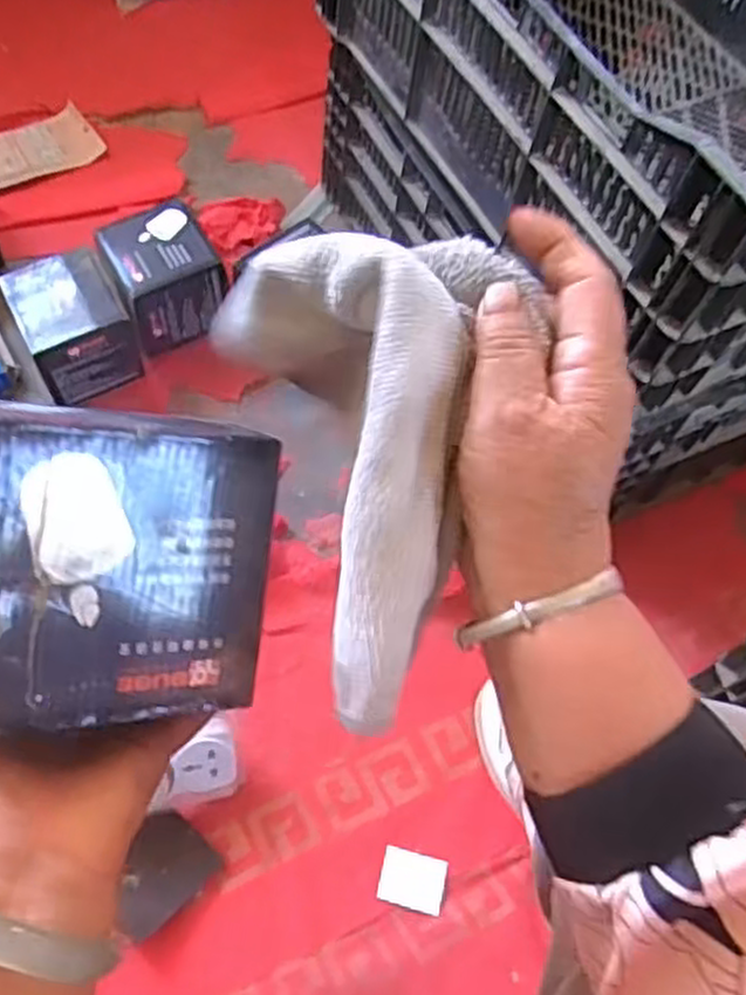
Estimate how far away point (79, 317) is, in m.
0.913
